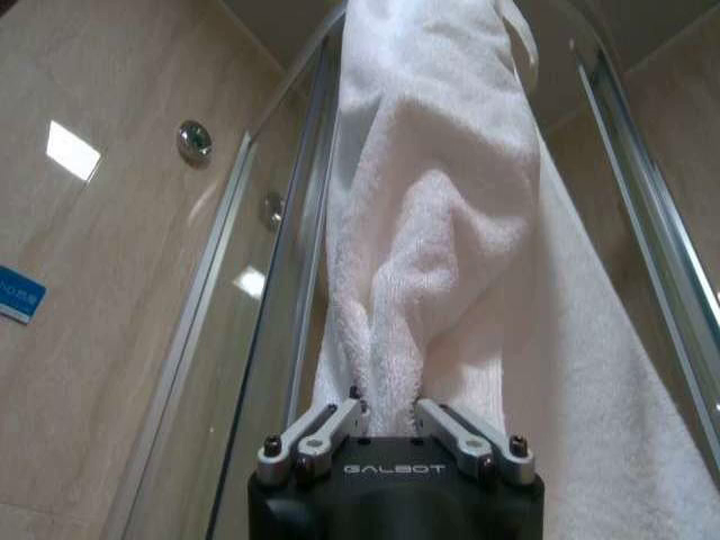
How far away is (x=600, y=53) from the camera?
30.93 inches

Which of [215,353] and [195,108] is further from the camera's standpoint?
[195,108]

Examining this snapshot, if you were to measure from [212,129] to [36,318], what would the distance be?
1.915 ft

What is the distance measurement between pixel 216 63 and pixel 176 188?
1.357ft

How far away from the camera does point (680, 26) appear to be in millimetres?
1095

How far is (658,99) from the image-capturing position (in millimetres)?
1082

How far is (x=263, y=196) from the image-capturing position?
3.575ft

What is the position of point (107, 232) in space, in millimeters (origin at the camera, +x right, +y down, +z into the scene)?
(-567, -79, 809)

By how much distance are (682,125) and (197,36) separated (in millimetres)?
1439

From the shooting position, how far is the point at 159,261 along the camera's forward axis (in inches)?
34.30

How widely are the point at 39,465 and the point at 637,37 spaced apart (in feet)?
5.576

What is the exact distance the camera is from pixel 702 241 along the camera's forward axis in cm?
86.9

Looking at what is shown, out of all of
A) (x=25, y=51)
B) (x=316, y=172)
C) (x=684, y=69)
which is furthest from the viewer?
(x=684, y=69)

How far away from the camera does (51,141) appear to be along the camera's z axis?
784 mm

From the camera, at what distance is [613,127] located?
68.9cm

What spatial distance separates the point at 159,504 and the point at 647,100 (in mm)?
1504

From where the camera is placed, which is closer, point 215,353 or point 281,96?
point 215,353

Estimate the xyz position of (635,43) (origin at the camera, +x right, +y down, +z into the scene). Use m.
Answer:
(0.855, -0.558, 1.140)

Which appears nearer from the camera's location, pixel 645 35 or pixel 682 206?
pixel 682 206

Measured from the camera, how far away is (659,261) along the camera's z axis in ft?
1.714

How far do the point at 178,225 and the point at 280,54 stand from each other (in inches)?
26.84

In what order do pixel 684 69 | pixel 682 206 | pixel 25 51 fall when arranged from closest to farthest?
pixel 25 51, pixel 682 206, pixel 684 69

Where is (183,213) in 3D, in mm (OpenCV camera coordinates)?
(-466, -130, 950)
